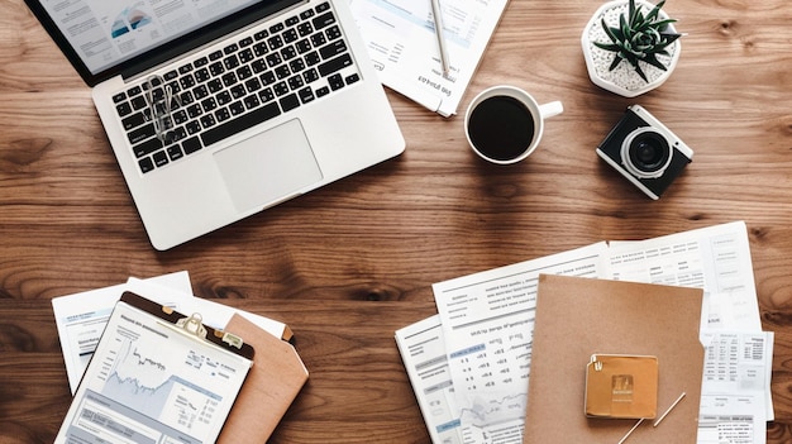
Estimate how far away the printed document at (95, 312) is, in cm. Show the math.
Opposite edges: (54, 319), (192, 290)
Physical size ≈ 17.8 cm
Apparent size = √((192 - 54)² + (319 - 290)²) = 141 px
Focal length ≈ 760 px
Distance = focal length · physical size / apparent size = 760 · 17.8 / 141 = 95.9 cm
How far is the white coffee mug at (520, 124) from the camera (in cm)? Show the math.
Opposite edges: (465, 111), (563, 111)
Physical size ≈ 11.9 cm
Apparent size = 563 - 465 = 98 px
Distance = focal length · physical size / apparent size = 760 · 11.9 / 98 = 92.3 cm
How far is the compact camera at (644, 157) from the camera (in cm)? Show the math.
Opposite edges: (613, 125), (676, 178)
Physical size ≈ 10.1 cm
Apparent size = √((676 - 613)² + (178 - 125)²) = 82 px
Distance = focal length · physical size / apparent size = 760 · 10.1 / 82 = 93.6 cm
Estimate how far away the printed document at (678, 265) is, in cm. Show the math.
Opposite edges: (608, 276), (754, 276)
Physical size ≈ 18.4 cm
Apparent size = 754 - 608 = 146 px
Distance = focal length · physical size / apparent size = 760 · 18.4 / 146 = 95.8 cm
